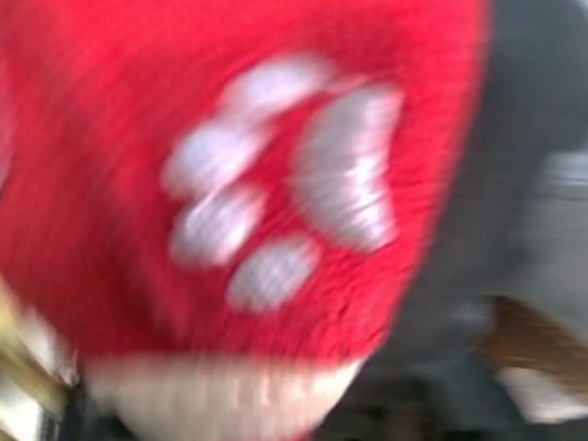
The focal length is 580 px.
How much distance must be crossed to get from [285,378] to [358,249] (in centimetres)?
1.4

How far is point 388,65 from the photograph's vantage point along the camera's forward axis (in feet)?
0.178

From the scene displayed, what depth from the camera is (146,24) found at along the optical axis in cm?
5.6

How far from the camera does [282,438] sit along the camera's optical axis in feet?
0.194

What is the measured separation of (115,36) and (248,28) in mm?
13

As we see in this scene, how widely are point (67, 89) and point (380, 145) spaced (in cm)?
3.2

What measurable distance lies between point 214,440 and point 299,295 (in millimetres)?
19

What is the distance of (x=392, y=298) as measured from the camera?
0.057 meters

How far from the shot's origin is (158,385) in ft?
0.182

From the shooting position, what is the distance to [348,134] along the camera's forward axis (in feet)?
0.175

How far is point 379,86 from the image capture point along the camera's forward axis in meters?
0.054

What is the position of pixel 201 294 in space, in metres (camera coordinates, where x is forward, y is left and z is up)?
(0.052, 0.009, -0.007)

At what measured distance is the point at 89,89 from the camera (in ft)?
0.183

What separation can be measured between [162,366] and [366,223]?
0.94 inches

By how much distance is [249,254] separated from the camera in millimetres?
52

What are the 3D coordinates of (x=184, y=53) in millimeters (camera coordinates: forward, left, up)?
(55, 11, 16)

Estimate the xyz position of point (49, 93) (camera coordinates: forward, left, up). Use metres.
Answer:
(0.057, 0.025, 0.013)

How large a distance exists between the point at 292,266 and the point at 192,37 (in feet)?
0.078
